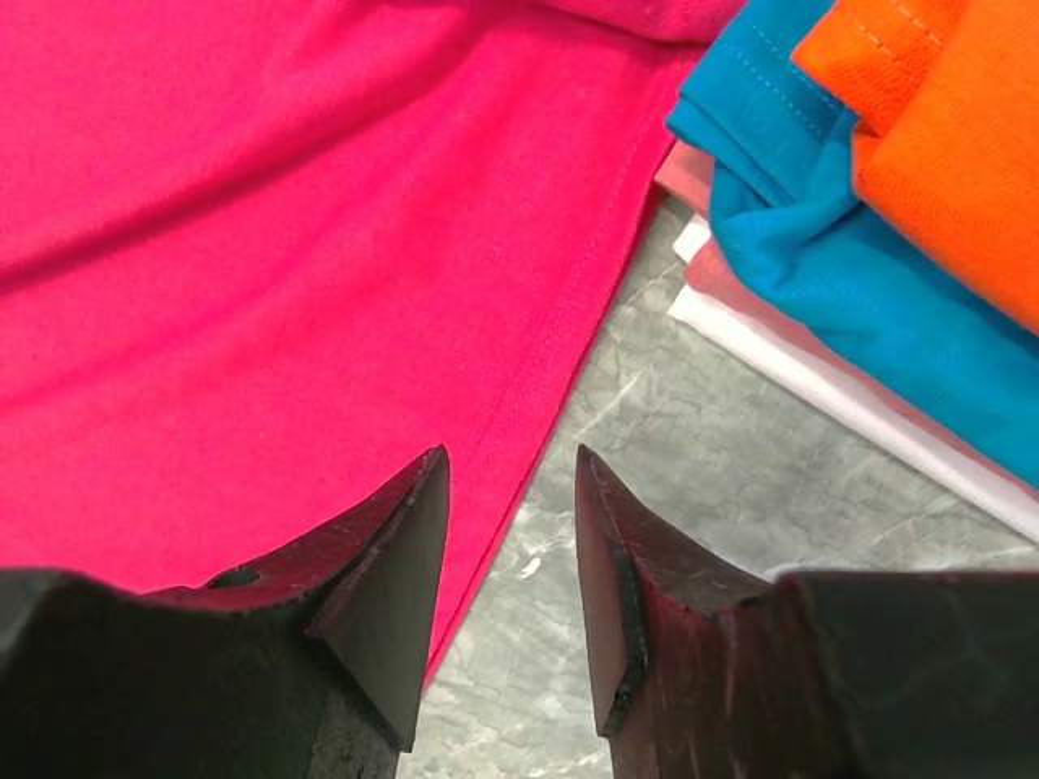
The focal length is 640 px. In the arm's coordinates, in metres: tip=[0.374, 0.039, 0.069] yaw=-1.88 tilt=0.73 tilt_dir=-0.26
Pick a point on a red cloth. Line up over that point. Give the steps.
Red cloth: pixel (315, 239)
Where the gripper would land: (525, 419)
Error right in the picture ≈ -0.065 m
Error up in the picture ≈ 0.056 m
Picture right, in the arm's axes = (cos(yaw), sin(yaw)) = (cos(-1.88), sin(-1.88)) = (-0.304, -0.953)
Picture up, in the arm's axes = (-sin(yaw), cos(yaw)) = (0.953, -0.304)
Move = error right × picture right + error up × picture up = -0.065 × (-0.304, -0.953) + 0.056 × (0.953, -0.304) = (0.073, 0.045) m
Target = tip + move = (0.374, 0.039) + (0.073, 0.045) = (0.447, 0.084) m
Length of the move = √(0.073² + 0.045²) = 0.086 m
Lined up before the move (within 0.02 m)? 0.086 ≥ 0.02, so no
